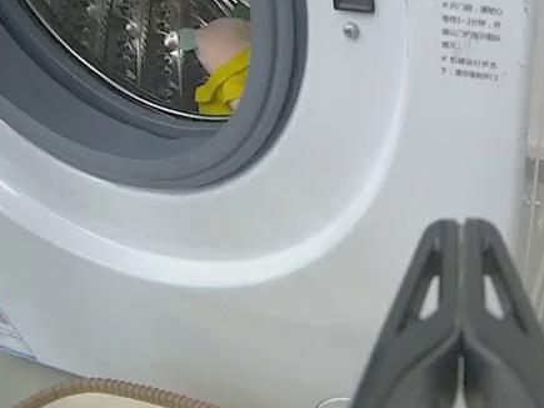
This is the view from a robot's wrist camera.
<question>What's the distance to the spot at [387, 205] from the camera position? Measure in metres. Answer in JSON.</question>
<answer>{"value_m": 0.366}</answer>
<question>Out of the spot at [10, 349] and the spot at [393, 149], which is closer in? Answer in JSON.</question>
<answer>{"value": "spot at [393, 149]"}</answer>
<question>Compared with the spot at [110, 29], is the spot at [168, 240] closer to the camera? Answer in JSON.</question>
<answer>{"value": true}</answer>
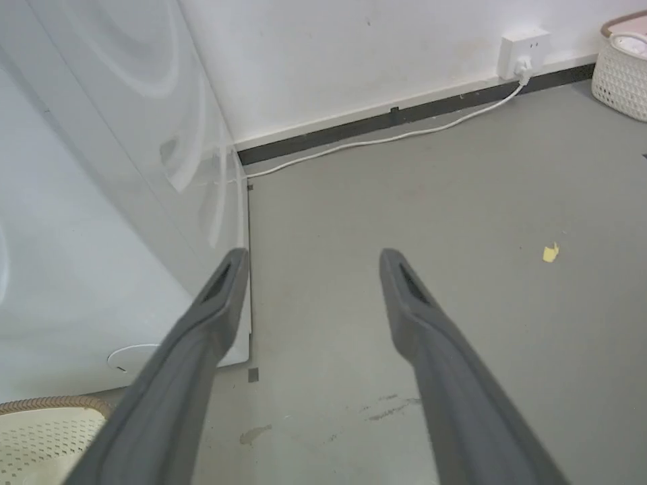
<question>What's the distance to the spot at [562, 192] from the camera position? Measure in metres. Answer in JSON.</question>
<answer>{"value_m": 0.629}</answer>
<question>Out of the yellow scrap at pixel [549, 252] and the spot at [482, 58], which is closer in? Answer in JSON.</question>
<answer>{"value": "yellow scrap at pixel [549, 252]"}</answer>
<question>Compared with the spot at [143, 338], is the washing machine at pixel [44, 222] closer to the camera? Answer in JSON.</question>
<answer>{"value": true}</answer>
